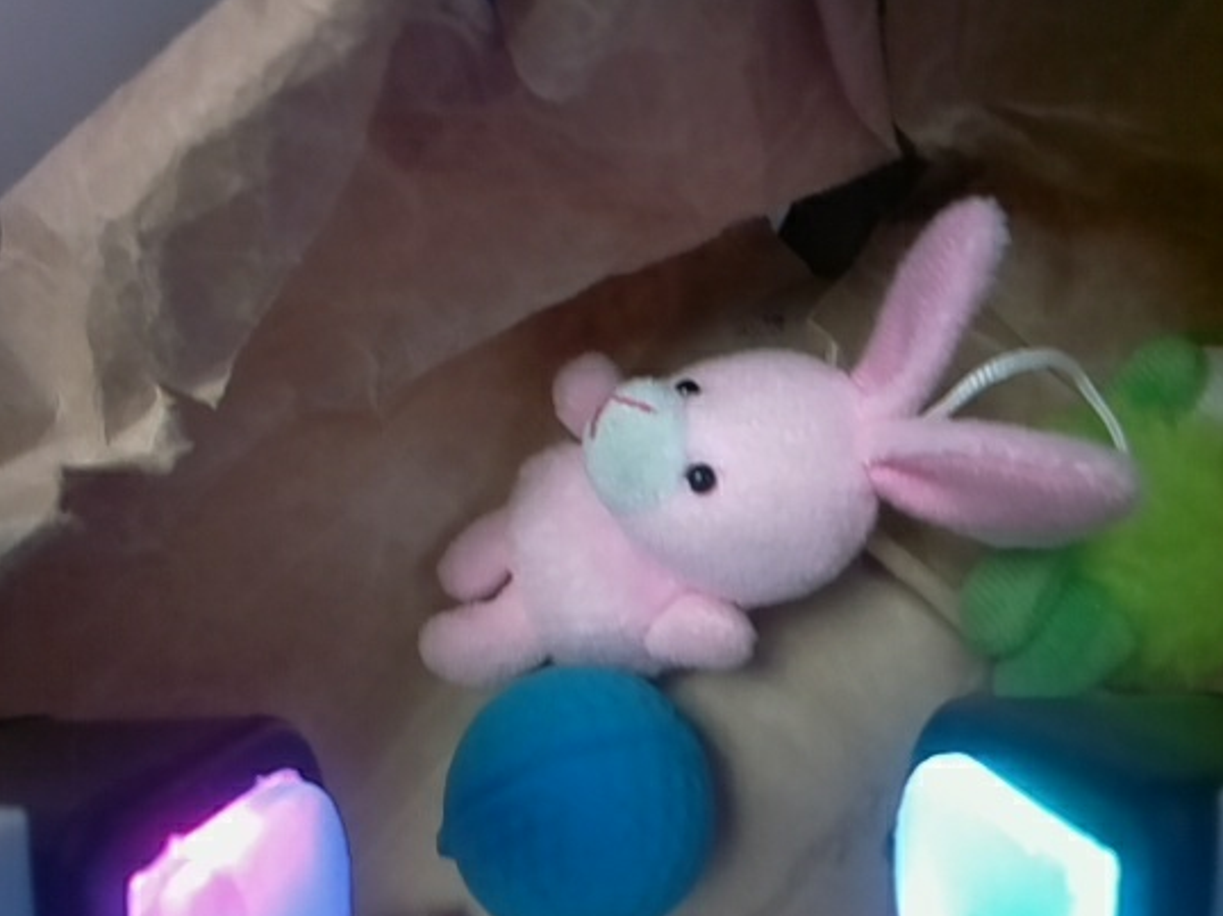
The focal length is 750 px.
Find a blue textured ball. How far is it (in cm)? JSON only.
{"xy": [580, 805], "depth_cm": 10.0}
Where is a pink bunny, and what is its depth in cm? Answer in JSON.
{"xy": [701, 510], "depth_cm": 10.0}
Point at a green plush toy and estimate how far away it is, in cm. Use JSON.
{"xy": [1178, 551], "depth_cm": 9.8}
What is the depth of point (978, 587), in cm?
10.6
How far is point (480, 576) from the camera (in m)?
0.133
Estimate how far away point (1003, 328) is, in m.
0.132
